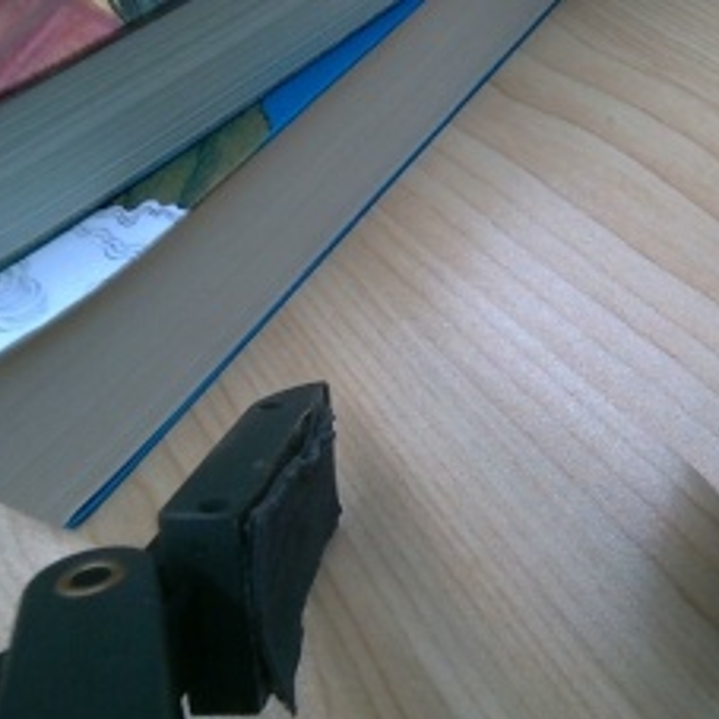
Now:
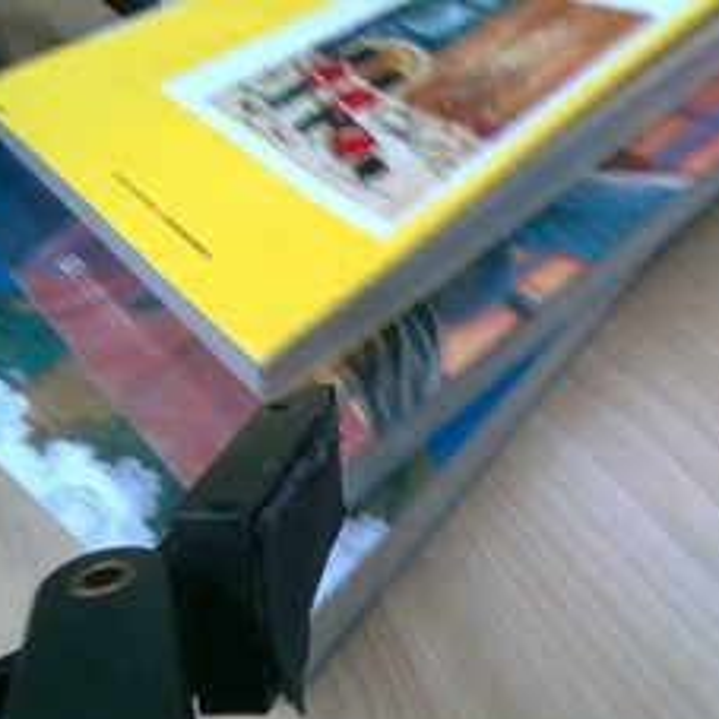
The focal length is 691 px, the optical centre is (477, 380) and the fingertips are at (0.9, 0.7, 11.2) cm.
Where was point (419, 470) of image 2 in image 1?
[238, 133]
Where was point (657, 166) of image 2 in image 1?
out of view
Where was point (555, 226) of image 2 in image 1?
out of view
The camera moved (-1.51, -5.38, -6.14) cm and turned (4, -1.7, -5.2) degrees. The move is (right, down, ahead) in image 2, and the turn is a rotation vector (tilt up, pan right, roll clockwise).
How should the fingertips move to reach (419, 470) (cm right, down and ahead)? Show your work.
Same point in image 1: (238, 133)
Lens distortion: small
Without the rotation = (238, 133) rotated by (-4, 1.7, 5.2) degrees = (286, 169)
Shift in y = 169 − 470 = -301 px
Pixels from centre = 169 − 380 = -211 px
Depth = (focal length × move down − pixels from centre × move ahead) ÷ shift = (691 × (-5.38) − (-211) × (-6.14)) ÷ (-301) = (-3717.58 − 1295.54) ÷ (-301) = -5013.12 ÷ (-301) = 16.7 cm
Right of the camera = (x − centre x) × depth ÷ focal length = (419 − 477) × 16.7 ÷ 691 = -1.4 cm
Down from the camera = (y − centre y) × depth ÷ focal length = (470 − 380) × 16.7 ÷ 691 = 2.2 cm
Offset = (right, down, depth) − fingertips = (-1.4, 2.2, 16.7) − (0.9, 0.7, 11.2) = (-2.3, 1.5, 5.5) cm
Would closing now pinch that exact spot? no
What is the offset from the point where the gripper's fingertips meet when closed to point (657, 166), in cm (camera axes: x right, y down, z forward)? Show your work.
Same point in image 1: out of view, so can't triangulate
Depth ≈ 20.0 cm
Right of the camera = (x − centre x) × depth ÷ focal length = (657 − 477) × 20.0 ÷ 691 = 5.2 cm
Down from the camera = (y − centre y) × depth ÷ focal length = (166 − 380) × 20.0 ÷ 691 = -6.2 cm
Offset = (right, down, depth) − fingertips = (5.2, -6.2, 20.0) − (0.9, 0.7, 11.2) = (4.3, -6.9, 8.8) cm
Would closing now pinch that exact spot? no
